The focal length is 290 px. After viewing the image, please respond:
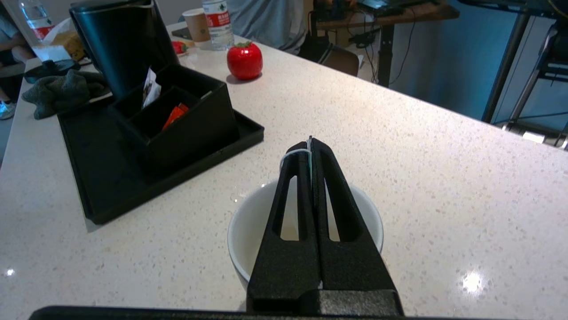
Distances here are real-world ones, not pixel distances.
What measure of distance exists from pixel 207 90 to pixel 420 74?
59.95 inches

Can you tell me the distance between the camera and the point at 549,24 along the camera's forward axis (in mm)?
1114

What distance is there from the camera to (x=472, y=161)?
33.2cm

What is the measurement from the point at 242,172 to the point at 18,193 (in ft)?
1.05

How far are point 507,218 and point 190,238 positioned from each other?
12.16 inches

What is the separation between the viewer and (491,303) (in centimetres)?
21.3

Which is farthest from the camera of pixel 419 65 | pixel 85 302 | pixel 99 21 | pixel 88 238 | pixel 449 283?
pixel 419 65

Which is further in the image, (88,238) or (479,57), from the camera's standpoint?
(479,57)

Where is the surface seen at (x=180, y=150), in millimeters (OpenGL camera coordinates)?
(-135, 13, -365)

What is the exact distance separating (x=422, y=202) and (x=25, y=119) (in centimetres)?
76.3

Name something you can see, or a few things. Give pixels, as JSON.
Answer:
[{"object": "thin white string", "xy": [300, 150]}]

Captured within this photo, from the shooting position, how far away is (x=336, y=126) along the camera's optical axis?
43.0 centimetres

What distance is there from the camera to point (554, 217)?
262mm

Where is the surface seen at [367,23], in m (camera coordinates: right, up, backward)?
(0.302, 0.515, -1.077)

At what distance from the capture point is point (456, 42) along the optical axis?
1.38m

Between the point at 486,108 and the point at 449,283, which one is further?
the point at 486,108

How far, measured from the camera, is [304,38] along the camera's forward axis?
4.402 feet

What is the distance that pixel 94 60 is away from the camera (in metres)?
0.49
